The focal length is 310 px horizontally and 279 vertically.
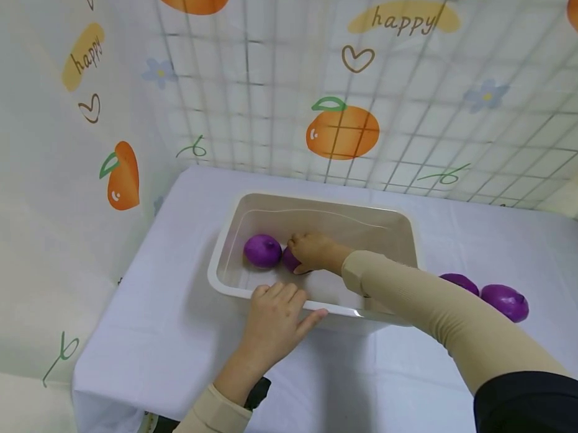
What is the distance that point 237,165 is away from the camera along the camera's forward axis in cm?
84.4

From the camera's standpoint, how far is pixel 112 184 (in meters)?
0.556

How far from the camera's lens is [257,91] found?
631mm

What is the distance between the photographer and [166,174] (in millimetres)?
845

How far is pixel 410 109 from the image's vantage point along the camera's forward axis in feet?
2.014

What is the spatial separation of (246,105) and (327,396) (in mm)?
634

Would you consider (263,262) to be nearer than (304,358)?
No

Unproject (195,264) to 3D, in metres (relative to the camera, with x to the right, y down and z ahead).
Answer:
(-0.202, 0.115, 0.648)

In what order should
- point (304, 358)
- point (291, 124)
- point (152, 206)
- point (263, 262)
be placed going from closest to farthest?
point (304, 358)
point (263, 262)
point (291, 124)
point (152, 206)

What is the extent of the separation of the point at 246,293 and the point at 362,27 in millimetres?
498

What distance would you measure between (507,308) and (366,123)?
1.520 feet

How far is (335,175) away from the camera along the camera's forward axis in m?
0.807

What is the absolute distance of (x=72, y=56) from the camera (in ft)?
1.307

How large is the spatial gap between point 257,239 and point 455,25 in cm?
50.5

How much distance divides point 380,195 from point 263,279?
39.9cm

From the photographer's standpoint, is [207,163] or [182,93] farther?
[207,163]

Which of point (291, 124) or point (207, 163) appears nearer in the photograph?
point (291, 124)

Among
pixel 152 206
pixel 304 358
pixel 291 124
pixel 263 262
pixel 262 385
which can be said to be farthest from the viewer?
pixel 152 206

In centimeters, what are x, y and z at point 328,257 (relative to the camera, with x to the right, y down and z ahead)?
(5.8, 6.8, 46.8)

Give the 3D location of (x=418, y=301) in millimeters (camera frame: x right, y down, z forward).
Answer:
(138, 102, 342)

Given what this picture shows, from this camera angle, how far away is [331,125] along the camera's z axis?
671mm

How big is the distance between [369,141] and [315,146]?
119mm

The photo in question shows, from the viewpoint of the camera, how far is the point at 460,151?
68.5 centimetres
